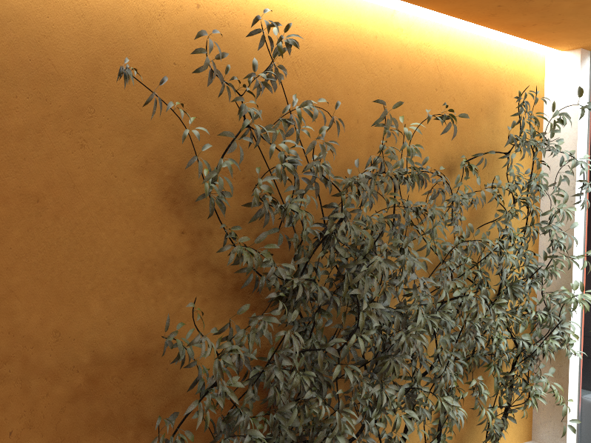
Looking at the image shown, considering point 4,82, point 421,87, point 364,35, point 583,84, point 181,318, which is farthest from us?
point 583,84

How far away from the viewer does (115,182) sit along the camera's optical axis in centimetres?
267

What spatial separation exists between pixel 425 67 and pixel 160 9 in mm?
1634

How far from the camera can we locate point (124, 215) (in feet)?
8.84

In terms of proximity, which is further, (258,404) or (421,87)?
(421,87)

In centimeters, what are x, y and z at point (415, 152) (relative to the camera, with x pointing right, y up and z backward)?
(63, 36, -346)

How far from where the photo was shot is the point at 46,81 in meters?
2.49

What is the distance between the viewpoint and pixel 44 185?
8.21ft

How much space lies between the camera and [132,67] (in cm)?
270

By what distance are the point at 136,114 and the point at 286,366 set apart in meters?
1.40

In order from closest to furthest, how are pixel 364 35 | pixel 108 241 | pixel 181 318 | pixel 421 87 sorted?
pixel 108 241 → pixel 181 318 → pixel 364 35 → pixel 421 87

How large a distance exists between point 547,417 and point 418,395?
163cm

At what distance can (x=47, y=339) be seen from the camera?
2.52 m

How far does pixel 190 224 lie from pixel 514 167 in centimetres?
236

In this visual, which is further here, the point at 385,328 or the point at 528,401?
the point at 528,401

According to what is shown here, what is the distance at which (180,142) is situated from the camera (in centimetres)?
284

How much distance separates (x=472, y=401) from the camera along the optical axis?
4.07m

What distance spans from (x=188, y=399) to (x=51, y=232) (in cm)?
96

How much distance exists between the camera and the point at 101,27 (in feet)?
8.58

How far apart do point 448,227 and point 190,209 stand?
1.70 metres

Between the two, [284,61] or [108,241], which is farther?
[284,61]

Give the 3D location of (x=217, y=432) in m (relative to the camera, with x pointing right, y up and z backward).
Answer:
(-0.31, -0.83, -2.60)

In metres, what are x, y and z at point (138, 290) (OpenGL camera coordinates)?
(-0.66, -0.29, -2.74)
